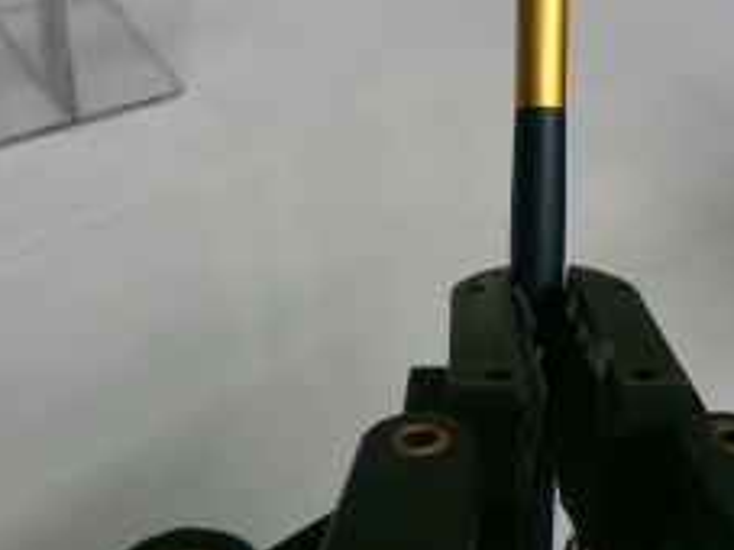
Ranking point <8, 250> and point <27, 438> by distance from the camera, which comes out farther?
Point <8, 250>
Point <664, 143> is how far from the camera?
33.5 cm
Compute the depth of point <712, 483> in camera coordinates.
6.1 cm
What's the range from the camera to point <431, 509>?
6.2 cm
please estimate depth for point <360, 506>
6.3 cm
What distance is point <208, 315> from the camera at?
22.4 cm
